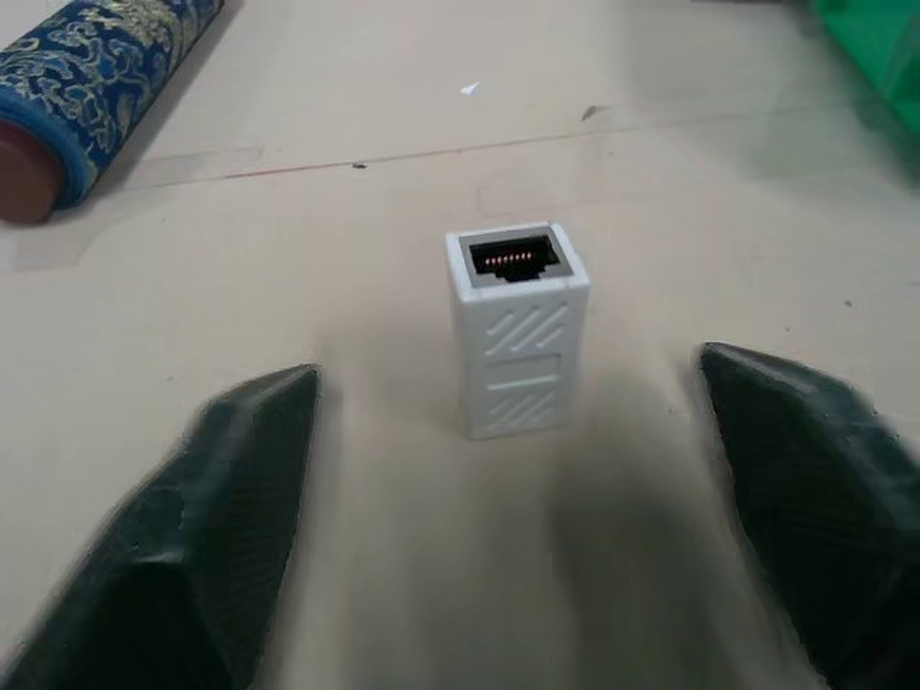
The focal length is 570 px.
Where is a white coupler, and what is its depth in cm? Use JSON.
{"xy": [516, 329], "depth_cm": 9.0}
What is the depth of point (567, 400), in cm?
9.9
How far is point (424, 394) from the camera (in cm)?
10.8
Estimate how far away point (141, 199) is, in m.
0.166
